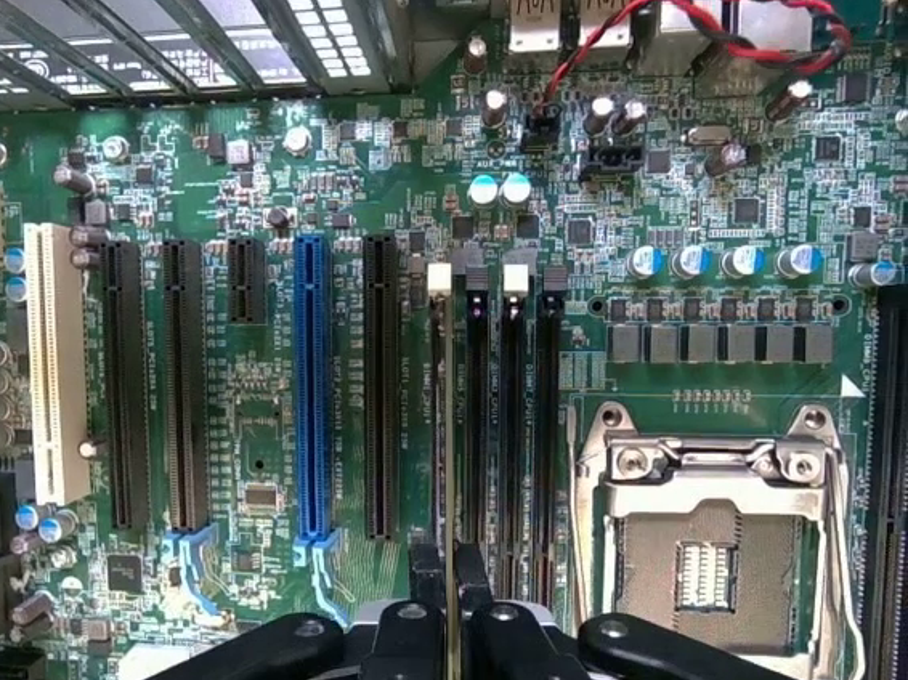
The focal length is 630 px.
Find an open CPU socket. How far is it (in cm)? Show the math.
Pixel: (708, 555)
Endpoints: (574, 549), (847, 551)
Apparent size = √((847 - 574)² + (551 - 549)²) = 273 px
Actual size ≈ 7.5 cm
Distance = focal length · actual size / apparent size = 630 · 7.5 / 273 = 17.3 cm
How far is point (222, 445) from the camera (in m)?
0.201
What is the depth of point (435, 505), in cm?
19.1
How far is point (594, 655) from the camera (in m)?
0.100
